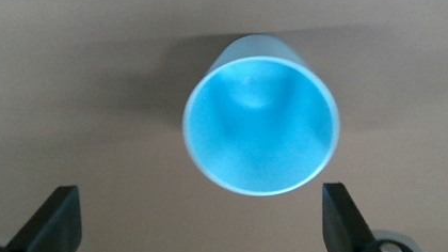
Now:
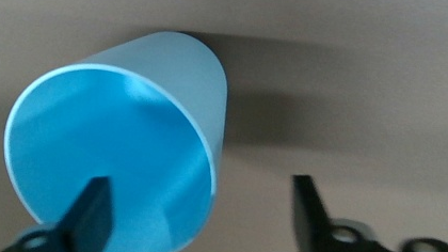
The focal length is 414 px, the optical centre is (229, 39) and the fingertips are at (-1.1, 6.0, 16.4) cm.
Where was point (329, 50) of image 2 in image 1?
[367, 28]
